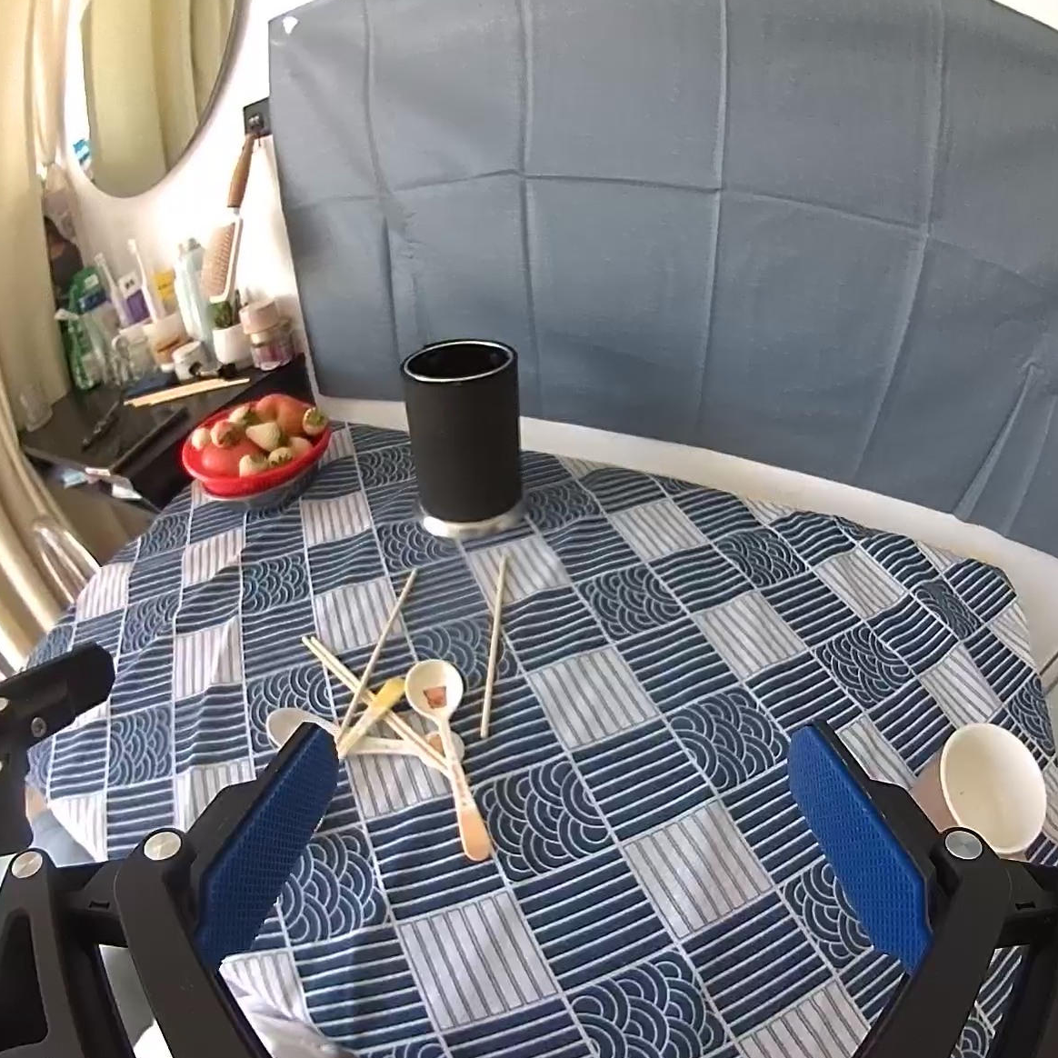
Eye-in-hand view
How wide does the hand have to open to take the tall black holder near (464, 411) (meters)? 0.098 meters
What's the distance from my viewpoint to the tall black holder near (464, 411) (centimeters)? 45.2 centimeters
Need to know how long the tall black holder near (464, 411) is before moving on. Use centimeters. 19.4 centimeters
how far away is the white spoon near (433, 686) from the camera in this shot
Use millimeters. 399 millimeters
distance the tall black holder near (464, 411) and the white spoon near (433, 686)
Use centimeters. 22.5 centimeters
